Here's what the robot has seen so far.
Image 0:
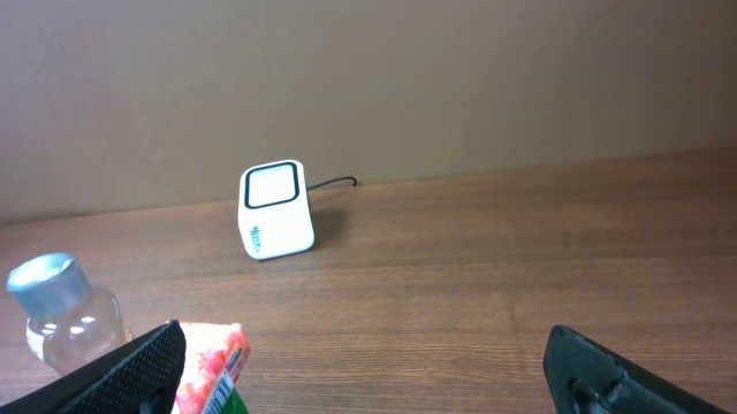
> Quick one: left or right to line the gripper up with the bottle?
Left.
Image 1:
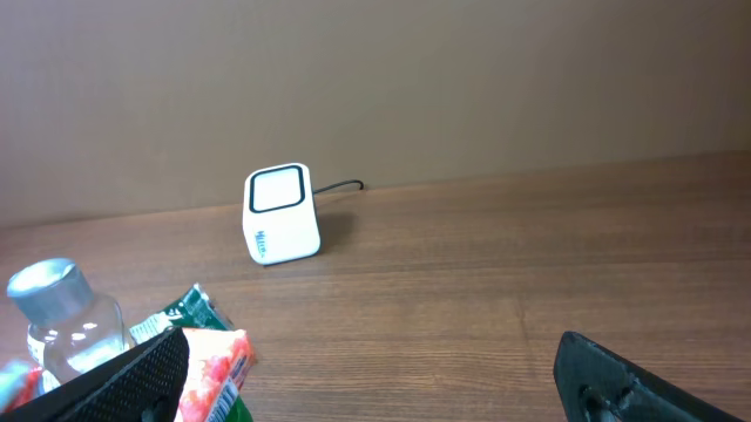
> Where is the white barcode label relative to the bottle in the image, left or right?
Right.
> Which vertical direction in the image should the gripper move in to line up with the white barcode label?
Down.
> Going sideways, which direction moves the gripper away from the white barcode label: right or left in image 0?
Right.
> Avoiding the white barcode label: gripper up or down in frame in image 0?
Up.
